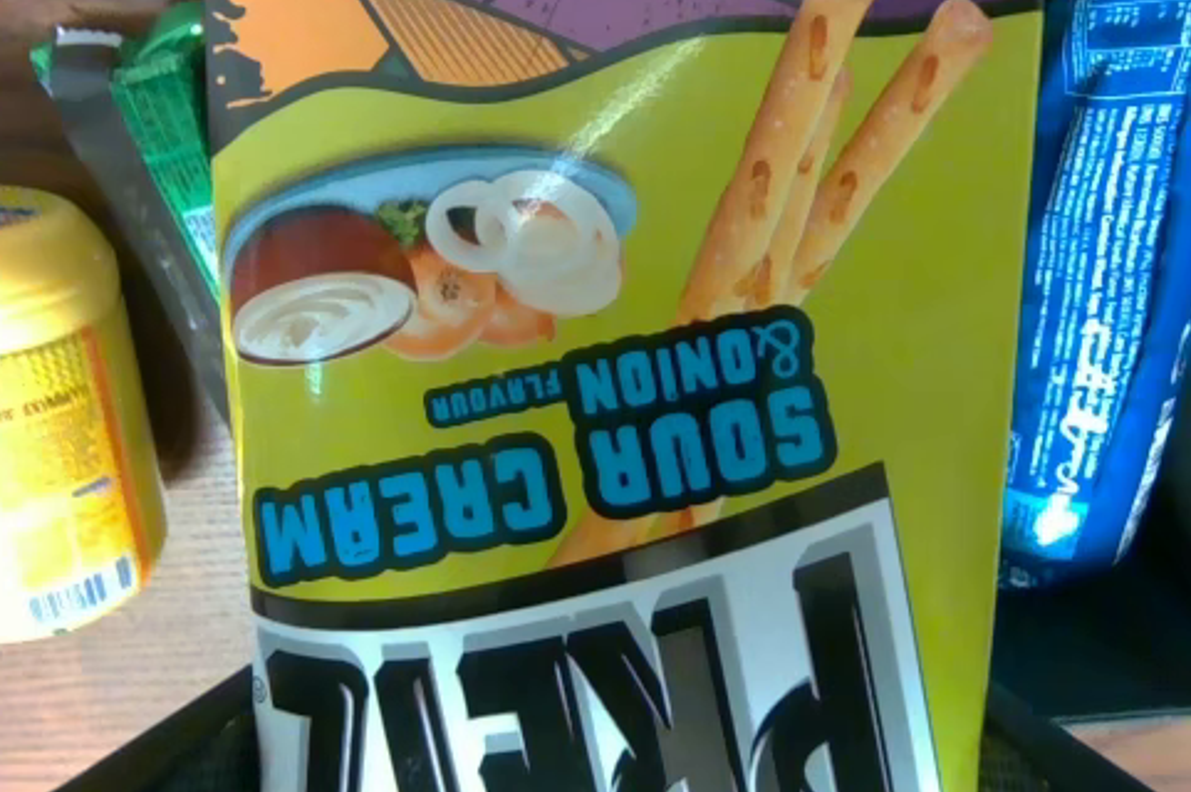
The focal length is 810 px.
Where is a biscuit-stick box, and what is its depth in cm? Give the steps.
Position in the image: (622, 189)
Edge pixels: (233, 408), (1009, 408)
Apparent size = 1009 - 233 = 776 px
Real size ≈ 7.1 cm
Depth = focal length * real size / apparent size = 810 * 7.1 / 776 = 7.4 cm
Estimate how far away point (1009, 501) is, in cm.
19.9
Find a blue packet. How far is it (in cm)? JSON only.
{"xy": [1167, 28], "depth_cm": 14.5}
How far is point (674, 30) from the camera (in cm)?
6.9
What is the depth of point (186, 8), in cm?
16.5
